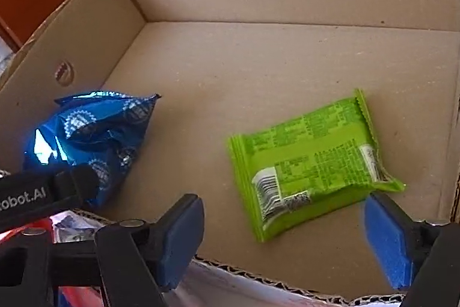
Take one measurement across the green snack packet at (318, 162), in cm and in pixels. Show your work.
True size ≈ 8.1 cm
Opposite edges: (239, 192), (377, 141)
Size in the image = sqrt((377 - 239)^2 + (192 - 141)^2) = 147 px
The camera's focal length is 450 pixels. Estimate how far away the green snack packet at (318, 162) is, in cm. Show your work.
Distance from the camera = focal length * true size / size in the image = 450 * 8.1 / 147 = 24.8 cm
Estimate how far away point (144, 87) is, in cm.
33.6
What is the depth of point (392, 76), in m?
0.28
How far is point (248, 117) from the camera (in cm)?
29.0
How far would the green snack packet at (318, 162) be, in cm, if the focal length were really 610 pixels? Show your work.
Distance from the camera = focal length * true size / size in the image = 610 * 8.1 / 147 = 33.6 cm
